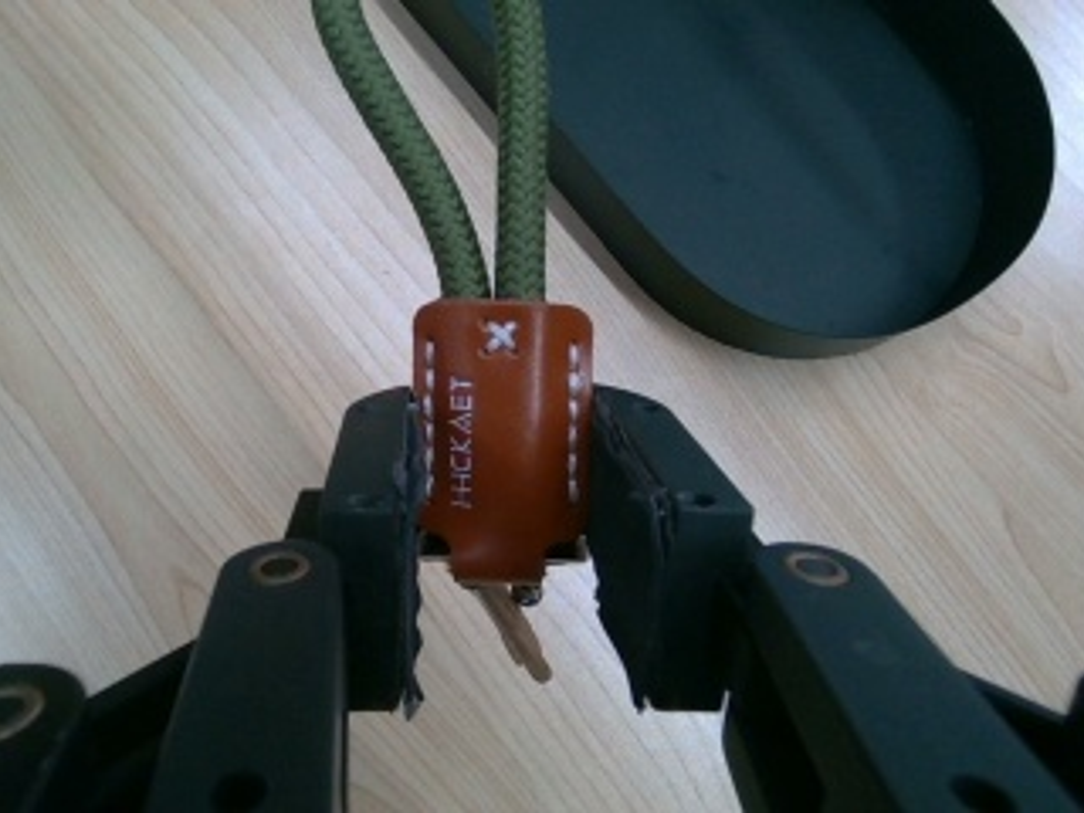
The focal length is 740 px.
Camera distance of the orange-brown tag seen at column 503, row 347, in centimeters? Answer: 9.3 centimeters
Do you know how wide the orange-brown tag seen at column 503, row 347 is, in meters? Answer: 0.021 meters
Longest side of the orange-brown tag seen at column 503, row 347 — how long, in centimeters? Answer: 3.6 centimeters
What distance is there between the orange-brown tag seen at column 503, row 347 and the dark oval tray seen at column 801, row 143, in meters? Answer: 0.238 meters
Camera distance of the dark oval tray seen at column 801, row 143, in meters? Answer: 0.273 meters
